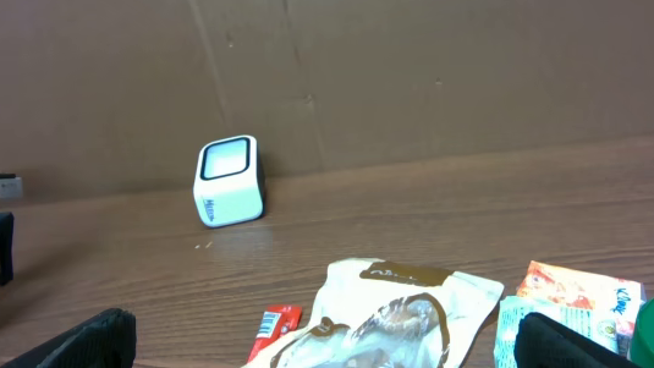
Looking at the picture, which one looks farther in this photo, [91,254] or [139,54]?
[139,54]

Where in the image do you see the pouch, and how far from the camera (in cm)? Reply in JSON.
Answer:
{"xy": [393, 322], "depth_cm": 29.9}

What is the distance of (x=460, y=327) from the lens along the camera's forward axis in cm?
29.9

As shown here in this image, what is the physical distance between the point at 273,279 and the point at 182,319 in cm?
9.7

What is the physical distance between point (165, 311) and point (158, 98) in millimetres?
392

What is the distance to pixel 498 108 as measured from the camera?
557 millimetres

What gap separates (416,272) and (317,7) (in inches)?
15.16

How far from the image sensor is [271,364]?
291 millimetres

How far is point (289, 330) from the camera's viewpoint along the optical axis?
13.56 inches

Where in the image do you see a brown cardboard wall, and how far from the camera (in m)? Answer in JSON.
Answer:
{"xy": [430, 51], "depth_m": 0.540}

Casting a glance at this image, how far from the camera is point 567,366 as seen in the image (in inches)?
2.94

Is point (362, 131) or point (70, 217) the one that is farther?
point (70, 217)

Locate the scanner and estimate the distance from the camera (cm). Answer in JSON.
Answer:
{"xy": [230, 181], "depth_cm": 53.3}

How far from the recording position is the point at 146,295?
17.50 inches

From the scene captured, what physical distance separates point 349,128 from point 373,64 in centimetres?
10.5

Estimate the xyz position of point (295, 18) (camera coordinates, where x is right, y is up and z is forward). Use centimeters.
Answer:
(-4.5, 23.2, 55.7)

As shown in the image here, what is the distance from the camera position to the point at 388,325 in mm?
297

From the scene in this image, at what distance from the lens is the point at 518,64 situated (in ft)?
1.725

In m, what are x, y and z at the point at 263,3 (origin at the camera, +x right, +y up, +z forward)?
(-0.089, 0.254, 0.555)

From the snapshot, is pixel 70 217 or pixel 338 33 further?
pixel 70 217
